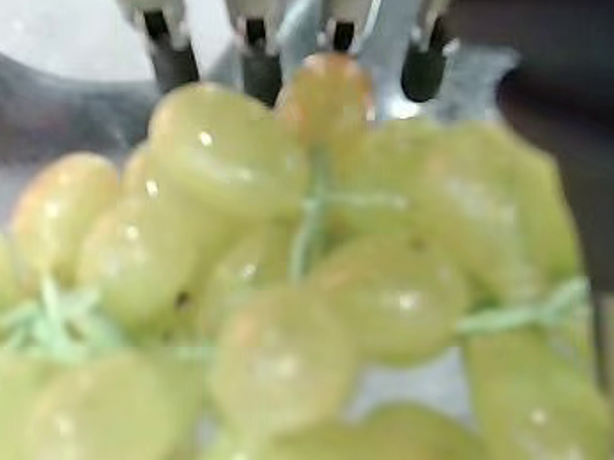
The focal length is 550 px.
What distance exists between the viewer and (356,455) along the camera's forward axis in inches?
3.46

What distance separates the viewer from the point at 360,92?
0.12 meters

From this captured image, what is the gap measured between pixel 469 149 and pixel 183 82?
68 mm

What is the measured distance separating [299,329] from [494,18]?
0.173ft

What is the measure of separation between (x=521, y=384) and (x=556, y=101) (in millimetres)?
57

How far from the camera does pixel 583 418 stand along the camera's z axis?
9.2cm

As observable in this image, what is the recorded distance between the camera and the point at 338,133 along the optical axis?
4.52 inches

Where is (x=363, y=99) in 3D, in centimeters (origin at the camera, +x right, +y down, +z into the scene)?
(1.3, -2.9, 12.3)

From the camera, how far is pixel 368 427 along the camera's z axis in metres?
0.09

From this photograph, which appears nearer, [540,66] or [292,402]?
[540,66]

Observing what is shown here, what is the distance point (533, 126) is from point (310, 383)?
5.0cm

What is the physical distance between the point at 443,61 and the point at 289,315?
79 mm

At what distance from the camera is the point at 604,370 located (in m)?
0.07

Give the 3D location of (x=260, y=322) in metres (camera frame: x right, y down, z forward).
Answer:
(-0.007, 0.015, 0.088)

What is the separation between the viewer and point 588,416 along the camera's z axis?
0.303 feet

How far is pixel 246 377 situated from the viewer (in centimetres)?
8.6

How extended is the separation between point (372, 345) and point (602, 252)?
1.66 inches

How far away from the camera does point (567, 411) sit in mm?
93

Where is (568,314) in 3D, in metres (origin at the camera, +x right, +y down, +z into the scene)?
(0.046, 0.015, 0.097)
